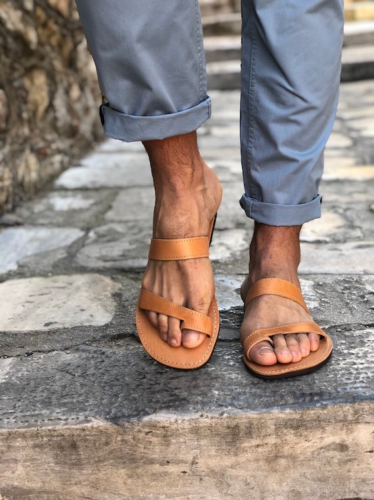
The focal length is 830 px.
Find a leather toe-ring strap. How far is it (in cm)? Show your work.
Location: (176, 312)
Endpoints: (139, 296), (212, 328)
Size in pixels = √((212 − 139)² + (328 − 296)²) = 80 px
Actual size ≈ 10.9 cm
Distance from the camera = focal length × actual size / size in pixels = 830 × 10.9 / 80 = 113.1 cm
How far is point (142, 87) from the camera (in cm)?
106.3
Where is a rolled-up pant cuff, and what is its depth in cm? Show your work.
Location: (153, 122)
Endpoints: (103, 127), (208, 117)
Size in pixels = √((208 − 103)² + (127 − 117)²) = 105 px
Actual size ≈ 14.0 cm
Distance from the camera = focal length × actual size / size in pixels = 830 × 14.0 / 105 = 110.7 cm
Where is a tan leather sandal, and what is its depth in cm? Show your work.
Location: (178, 311)
Endpoints: (176, 367), (180, 238)
Size in pixels = √((180 − 176)² + (367 − 238)²) = 129 px
Actual size ≈ 17.7 cm
Distance from the camera = focal length × actual size / size in pixels = 830 × 17.7 / 129 = 113.9 cm
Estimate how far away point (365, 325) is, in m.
1.217
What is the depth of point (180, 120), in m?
1.097
